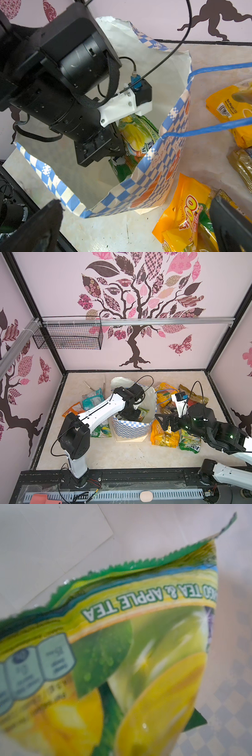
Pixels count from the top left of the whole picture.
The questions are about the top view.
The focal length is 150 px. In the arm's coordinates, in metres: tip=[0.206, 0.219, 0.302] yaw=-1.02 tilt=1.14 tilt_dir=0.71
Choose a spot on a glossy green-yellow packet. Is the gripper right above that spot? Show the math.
Glossy green-yellow packet: at (136, 132)
Where the gripper would land: (177, 229)
Offset right in the image ≈ -0.037 m
Offset up in the image ≈ 0.126 m
Image right, in the arm's axes = (cos(yaw), sin(yaw)) = (cos(-1.02), sin(-1.02)) = (0.523, -0.852)
Image up, in the arm's axes = (-sin(yaw), cos(yaw)) = (0.852, 0.523)
Move = offset right · image right + offset up · image up = -0.037 · (0.523, -0.852) + 0.126 · (0.852, 0.523) = (0.088, 0.097) m
New position = tip + move = (0.206, 0.219) + (0.088, 0.097) = (0.294, 0.316) m
Length of the move = √(0.088² + 0.097²) = 0.131 m
Lined up (within 0.02 m)? 0.131 ≥ 0.02, so no
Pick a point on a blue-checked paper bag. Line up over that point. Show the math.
Blue-checked paper bag: at (162, 159)
Where the gripper would land: (177, 229)
Offset right in the image ≈ 0.009 m (as if seen from straight overhead; perspective puts the point's pixel left of the landing spot)
Offset up in the image ≈ 0.055 m
Image right, in the arm's axes = (cos(yaw), sin(yaw)) = (cos(-1.02), sin(-1.02)) = (0.523, -0.852)
Image up, in the arm's axes = (-sin(yaw), cos(yaw)) = (0.852, 0.523)
Move = offset right · image right + offset up · image up = 0.009 · (0.523, -0.852) + 0.055 · (0.852, 0.523) = (0.052, 0.021) m
New position = tip + move = (0.206, 0.219) + (0.052, 0.021) = (0.258, 0.240) m
Length of the move = √(0.052² + 0.021²) = 0.056 m
Lined up before moving (within 0.02 m)? 0.056 ≥ 0.02, so no
